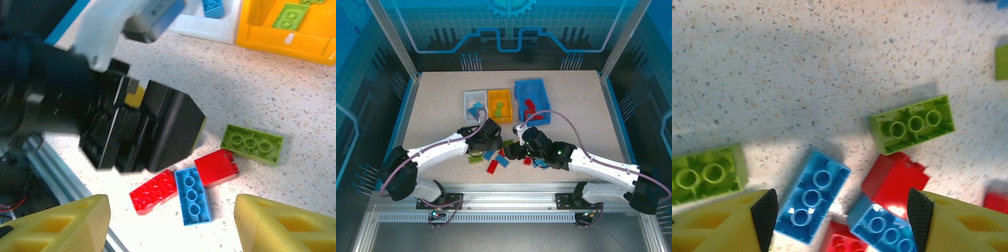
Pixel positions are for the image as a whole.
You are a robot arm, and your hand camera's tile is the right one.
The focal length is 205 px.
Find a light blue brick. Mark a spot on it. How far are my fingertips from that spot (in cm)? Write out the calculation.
Where the fingertips would meet: at (842, 200), depth ≈ 9.3 cm
Light blue brick: at (810, 197), depth ≈ 15.3 cm
Forward = object depth − fingertip depth = 15.3 − 9.3 = 6.0 cm
Right of the fingertips ≈ -2.3 cm
Down from the fingertips ≈ 1.9 cm
Straight-line distance = √(forward² + right² + down²) = √(6.0² + (-2.3)² + 1.9²) = 6.7 cm
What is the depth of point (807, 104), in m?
0.165
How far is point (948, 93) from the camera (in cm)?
18.7
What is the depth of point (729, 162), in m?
0.138
